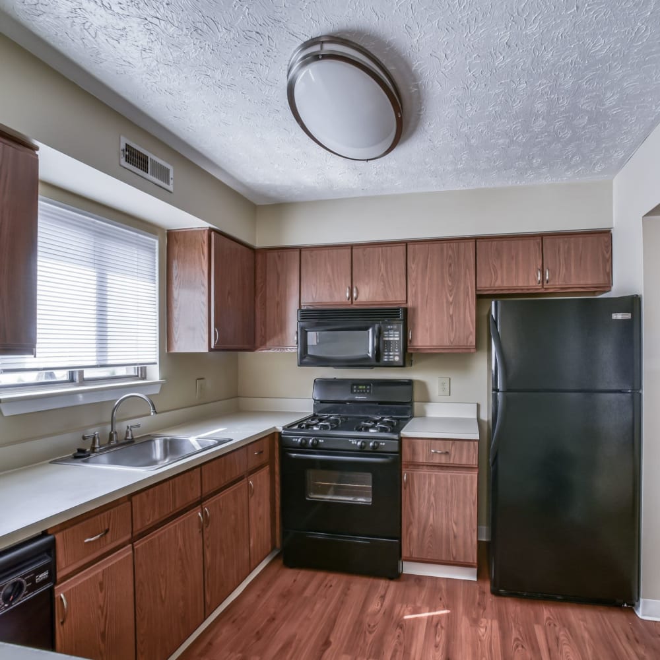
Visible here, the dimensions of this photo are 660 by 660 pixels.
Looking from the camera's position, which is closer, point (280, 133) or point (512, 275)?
point (280, 133)

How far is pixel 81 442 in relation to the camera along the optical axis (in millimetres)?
2250

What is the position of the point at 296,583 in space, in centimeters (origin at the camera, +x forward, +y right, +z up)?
(272, -19, -147)

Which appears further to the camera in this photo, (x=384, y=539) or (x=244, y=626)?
(x=384, y=539)

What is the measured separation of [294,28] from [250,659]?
249 centimetres

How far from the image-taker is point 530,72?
1705mm

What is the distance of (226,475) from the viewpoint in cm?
238

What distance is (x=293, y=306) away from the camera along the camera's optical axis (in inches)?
132

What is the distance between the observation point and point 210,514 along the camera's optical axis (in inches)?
88.1

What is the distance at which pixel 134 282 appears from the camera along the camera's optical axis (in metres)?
2.68

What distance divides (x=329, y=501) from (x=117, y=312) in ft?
5.38

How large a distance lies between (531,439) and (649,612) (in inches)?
39.7

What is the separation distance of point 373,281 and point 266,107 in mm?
1488

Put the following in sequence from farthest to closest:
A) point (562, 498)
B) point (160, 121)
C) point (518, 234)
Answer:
point (518, 234) > point (562, 498) > point (160, 121)

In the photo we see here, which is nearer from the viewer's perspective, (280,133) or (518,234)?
(280,133)

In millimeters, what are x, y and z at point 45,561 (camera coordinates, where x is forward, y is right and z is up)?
(1369, -831, -675)

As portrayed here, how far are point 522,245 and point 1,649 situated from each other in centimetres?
300

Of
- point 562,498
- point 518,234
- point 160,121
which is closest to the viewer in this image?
point 160,121

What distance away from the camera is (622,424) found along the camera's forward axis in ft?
8.05

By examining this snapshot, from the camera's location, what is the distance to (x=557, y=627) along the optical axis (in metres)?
2.33

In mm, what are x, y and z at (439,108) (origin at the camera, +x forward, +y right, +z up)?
(1975, 459, 931)

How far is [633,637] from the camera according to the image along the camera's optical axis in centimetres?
224

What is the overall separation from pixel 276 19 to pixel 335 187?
1.58 meters
